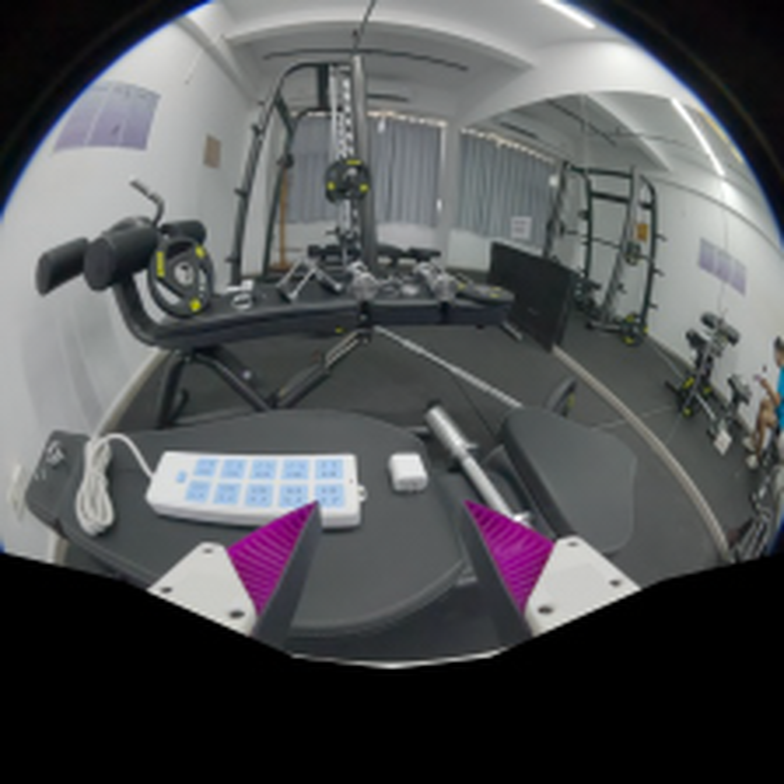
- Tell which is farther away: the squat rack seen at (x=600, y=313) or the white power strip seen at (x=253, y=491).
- The squat rack
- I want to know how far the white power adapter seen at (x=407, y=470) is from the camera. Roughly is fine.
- 40 centimetres
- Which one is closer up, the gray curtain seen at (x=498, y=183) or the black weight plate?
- The black weight plate
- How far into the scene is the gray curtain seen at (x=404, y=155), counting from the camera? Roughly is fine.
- 340 centimetres
